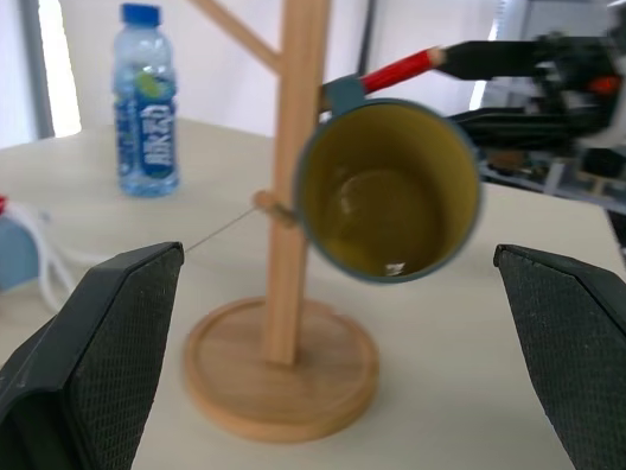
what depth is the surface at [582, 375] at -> 0.072 m
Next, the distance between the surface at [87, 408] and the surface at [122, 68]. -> 0.492 m
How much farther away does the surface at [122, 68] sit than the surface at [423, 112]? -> 0.285 m
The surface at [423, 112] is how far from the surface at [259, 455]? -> 0.188 m
